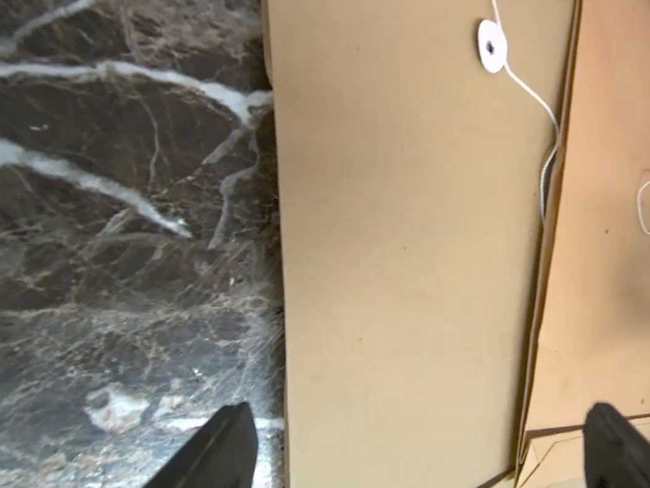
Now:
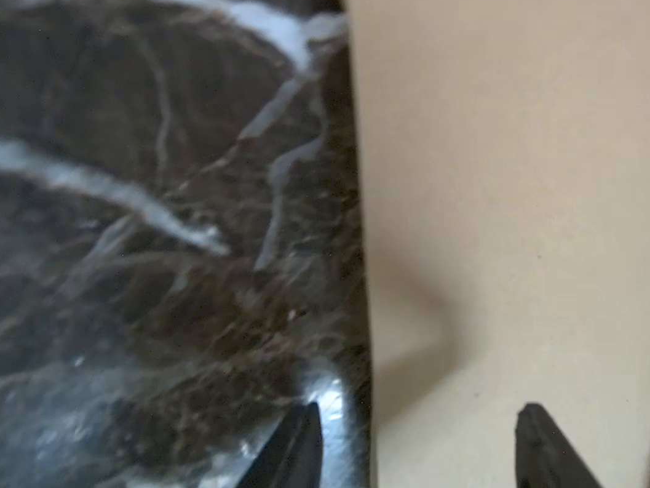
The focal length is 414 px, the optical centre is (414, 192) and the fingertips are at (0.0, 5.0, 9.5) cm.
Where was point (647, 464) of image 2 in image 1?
[506, 418]
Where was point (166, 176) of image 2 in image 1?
[154, 185]
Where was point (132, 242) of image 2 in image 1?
[129, 226]
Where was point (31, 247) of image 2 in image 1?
[65, 225]
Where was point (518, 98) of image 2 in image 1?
[386, 143]
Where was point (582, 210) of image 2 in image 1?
[436, 217]
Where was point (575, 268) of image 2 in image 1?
[434, 257]
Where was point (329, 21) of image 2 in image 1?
[262, 95]
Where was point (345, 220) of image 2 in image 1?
[271, 219]
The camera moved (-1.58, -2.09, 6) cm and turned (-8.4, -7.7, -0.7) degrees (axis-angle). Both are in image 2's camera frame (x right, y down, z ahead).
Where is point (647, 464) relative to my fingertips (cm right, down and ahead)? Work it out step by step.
Same point in image 1: (506, 418)
Lens distortion: small
Without the rotation = (506, 418) rotated by (8.4, 7.7, 0.7) degrees = (556, 353)
Shift in y = 353 - 464 = -111 px
Pixels from centre = 353 - 192 = 161 px
Depth = (focal length * move down - pixels from centre * move ahead) / shift = (414 * (-2.09) - 161 * 6) / (-111) = (-865.26 - 966) / (-111) = -1831.26 / (-111) = 16.5 cm
Right of the camera ~ 9.4 cm
Down from the camera ~ 10.2 cm
Offset = (right, down, depth) - fingertips = (9.4, 10.2, 16.5) - (0.0, 5.0, 9.5) = (9.4, 5.2, 7.0) cm
Would the fingertips close on that exact spot? no
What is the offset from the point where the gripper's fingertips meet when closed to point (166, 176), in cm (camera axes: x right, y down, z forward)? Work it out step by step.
Same point in image 1: (154, 185)
Lens distortion: small
Without the rotation = (154, 185) rotated by (8.4, 7.7, 0.7) degrees = (224, 124)
Shift in x = 224 - 166 = 58 px
Pixels from centre = 224 - 414 = -190 px
Depth = (focal length * move right - pixels from centre * move ahead) / shift = (414 * (-1.58) - (-190) * 6) / 58 = (-654.12 - (-1140)) / 58 = 485.88 / 58 = 8.4 cm
Right of the camera = (x - centre x) * depth / focal length = (166 - 414) * 8.4 / 414 = -5.0 cm
Down from the camera = (y - centre y) * depth / focal length = (176 - 192) * 8.4 / 414 = -0.3 cm
Offset = (right, down, depth) - fingertips = (-5.0, -0.3, 8.4) - (0.0, 5.0, 9.5) = (-5.0, -5.3, -1.1) cm
Would the fingertips close on that exact spot? no
